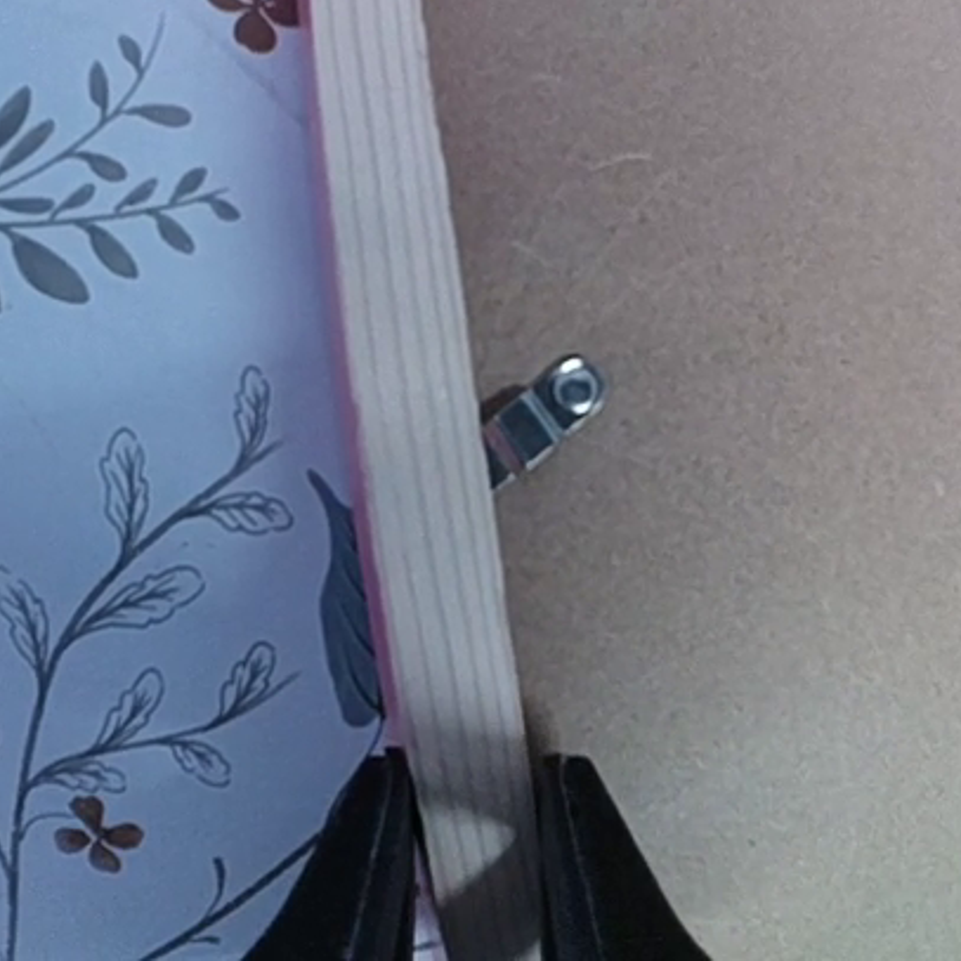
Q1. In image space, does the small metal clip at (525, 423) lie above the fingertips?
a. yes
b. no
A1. a

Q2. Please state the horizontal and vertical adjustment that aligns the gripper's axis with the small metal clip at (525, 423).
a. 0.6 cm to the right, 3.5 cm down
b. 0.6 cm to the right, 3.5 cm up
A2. b

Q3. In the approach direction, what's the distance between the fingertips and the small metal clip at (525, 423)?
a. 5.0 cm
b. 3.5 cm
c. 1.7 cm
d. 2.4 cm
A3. b

